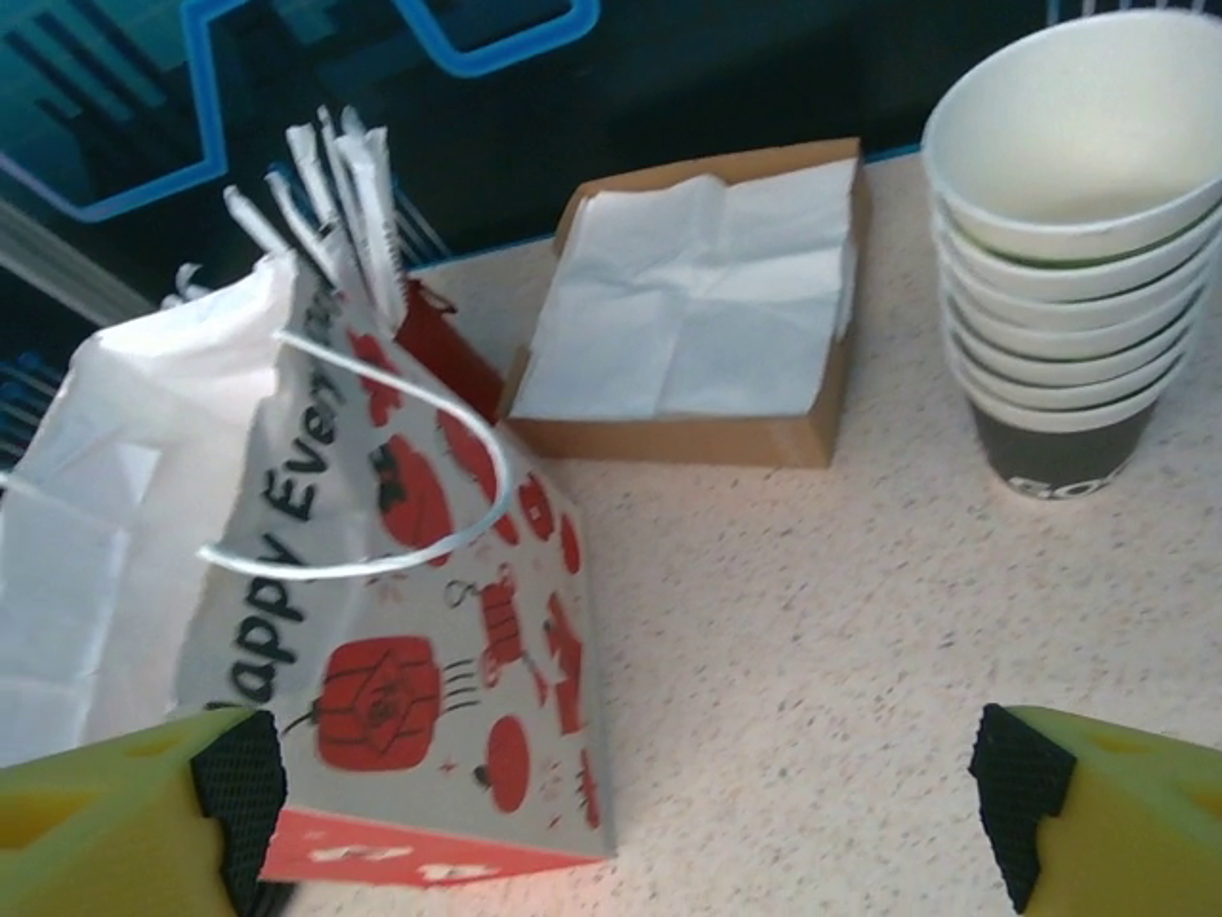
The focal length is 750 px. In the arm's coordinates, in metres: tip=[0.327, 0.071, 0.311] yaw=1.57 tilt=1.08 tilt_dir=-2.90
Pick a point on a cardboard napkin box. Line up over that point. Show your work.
Cardboard napkin box: at (697, 316)
Spot straight below the gripper: (903, 883)
Gap right in the picture ~ -0.056 m
Gap up in the picture ~ 0.313 m
Picture right, in the arm's axes = (cos(yaw), sin(yaw)) = (cos(1.57), sin(1.57)) = (0.001, 1.000)
Picture up, in the arm's axes = (-sin(yaw), cos(yaw)) = (-1.000, 0.001)
Move = gap right * picture right + gap up * picture up = -0.056 * (0.001, 1.000) + 0.313 * (-1.000, 0.001) = (-0.313, -0.056) m
Goal = tip + move = (0.327, 0.071) + (-0.313, -0.056) = (0.014, 0.015) m
Length of the move = sqrt((-0.313)**2 + (-0.056)**2) = 0.318 m
Lined up to begin with (within 0.02 m)? 0.318 >= 0.02, so no
